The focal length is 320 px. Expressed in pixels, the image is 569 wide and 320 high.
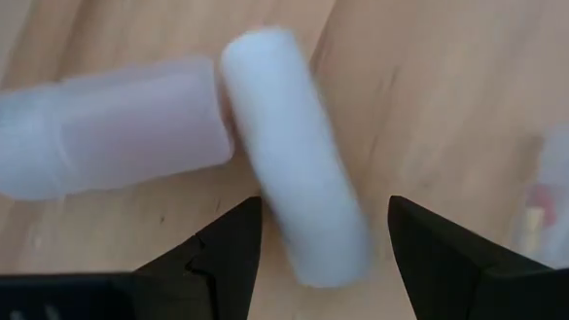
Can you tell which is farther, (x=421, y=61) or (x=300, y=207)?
(x=421, y=61)

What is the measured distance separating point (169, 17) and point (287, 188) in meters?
0.073

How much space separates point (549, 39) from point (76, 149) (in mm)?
172

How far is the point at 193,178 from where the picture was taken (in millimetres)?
113

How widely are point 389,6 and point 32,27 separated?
125 millimetres

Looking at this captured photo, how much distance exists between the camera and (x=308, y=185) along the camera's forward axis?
0.310ft

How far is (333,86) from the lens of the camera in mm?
116

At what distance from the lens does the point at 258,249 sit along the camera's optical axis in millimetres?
97

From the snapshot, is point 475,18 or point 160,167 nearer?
point 160,167

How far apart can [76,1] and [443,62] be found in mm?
133

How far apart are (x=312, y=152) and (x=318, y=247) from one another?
30 millimetres

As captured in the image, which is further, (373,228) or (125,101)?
(373,228)

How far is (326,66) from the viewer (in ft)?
0.378

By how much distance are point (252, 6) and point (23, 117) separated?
0.077m

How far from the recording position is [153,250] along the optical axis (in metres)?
0.112

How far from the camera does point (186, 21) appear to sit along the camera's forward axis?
0.363 feet

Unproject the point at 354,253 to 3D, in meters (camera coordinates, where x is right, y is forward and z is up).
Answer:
(0.023, 0.102, -0.030)

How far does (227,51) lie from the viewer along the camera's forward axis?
3.68 inches

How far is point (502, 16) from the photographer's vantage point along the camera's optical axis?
0.394 ft

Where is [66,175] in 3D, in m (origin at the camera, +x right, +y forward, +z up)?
(-0.058, 0.085, -0.004)

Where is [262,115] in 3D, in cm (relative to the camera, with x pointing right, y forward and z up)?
(-0.6, 9.2, 1.3)
